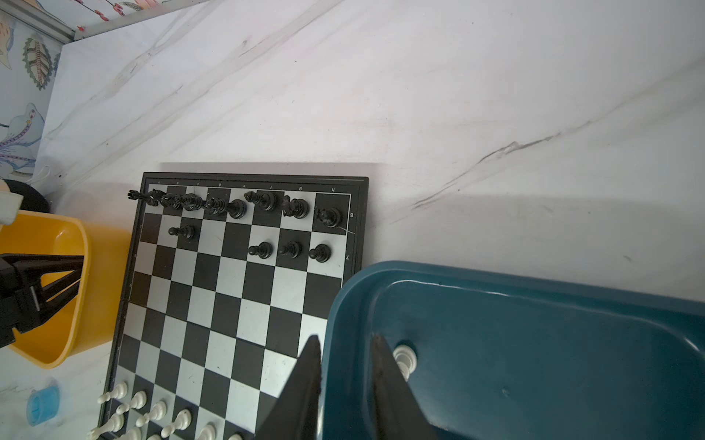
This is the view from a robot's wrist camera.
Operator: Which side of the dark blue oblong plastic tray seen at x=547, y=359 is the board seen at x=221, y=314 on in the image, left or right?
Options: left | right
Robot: left
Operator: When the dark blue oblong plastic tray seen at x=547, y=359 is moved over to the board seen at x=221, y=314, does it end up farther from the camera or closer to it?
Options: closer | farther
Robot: farther
